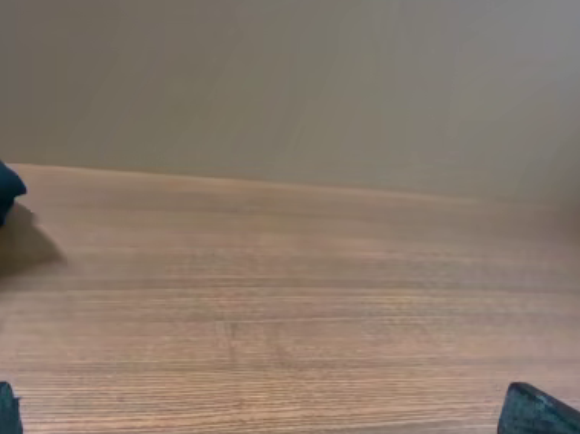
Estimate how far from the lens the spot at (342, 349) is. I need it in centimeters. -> 38
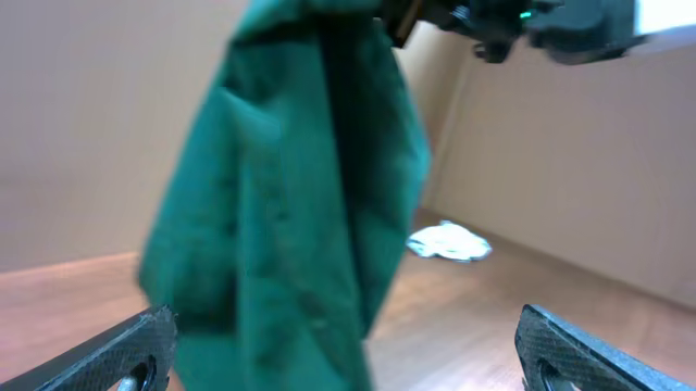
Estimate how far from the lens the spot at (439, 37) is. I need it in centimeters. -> 92
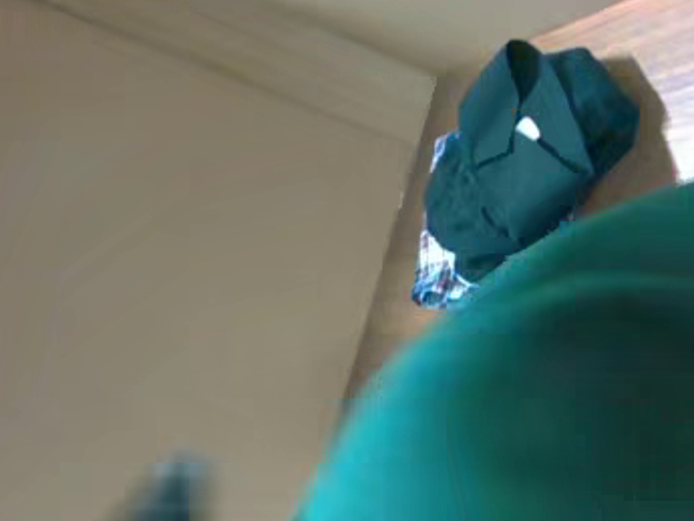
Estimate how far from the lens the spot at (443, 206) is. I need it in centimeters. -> 66
